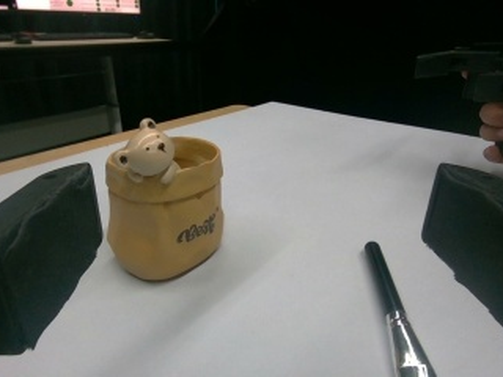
Question: Edge to edge, how wide is the tan sack-shaped cup at (164, 172)?
Answer: ~0.074 metres.

